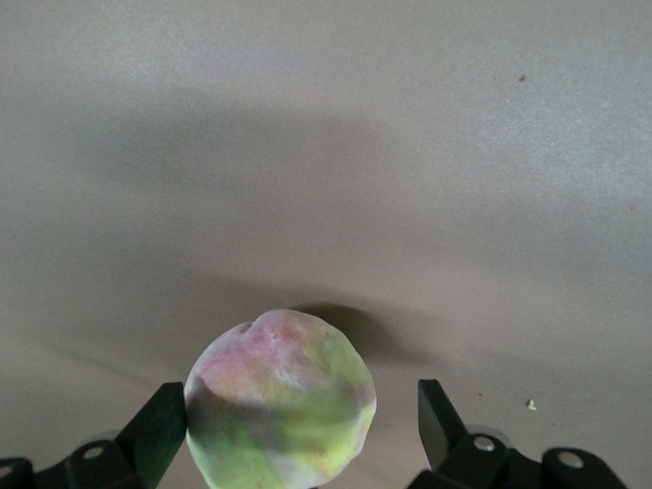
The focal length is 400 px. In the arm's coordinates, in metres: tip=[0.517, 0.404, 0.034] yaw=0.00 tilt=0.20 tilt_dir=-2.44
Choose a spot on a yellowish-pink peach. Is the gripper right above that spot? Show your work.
Yellowish-pink peach: pixel (280, 401)
Where the gripper would land: (302, 389)
Offset right in the image ≈ -0.001 m
Offset up in the image ≈ 0.015 m (as if seen from straight overhead; perspective puts the point's pixel below the landing spot)
Image right, in the arm's axes = (cos(yaw), sin(yaw)) = (cos(0.00), sin(0.00)) = (1.000, 0.000)
Image up, in the arm's axes = (-sin(yaw), cos(yaw)) = (0.000, 1.000)
Move = offset right · image right + offset up · image up = -0.001 · (1.000, 0.000) + 0.015 · (0.000, 1.000) = (-0.001, 0.015) m
New position = tip + move = (0.517, 0.404) + (-0.001, 0.015) = (0.516, 0.419) m
Length of the move = √((-0.001)² + 0.015²) = 0.015 m
Lined up (within 0.02 m)? 0.015 < 0.02, so yes
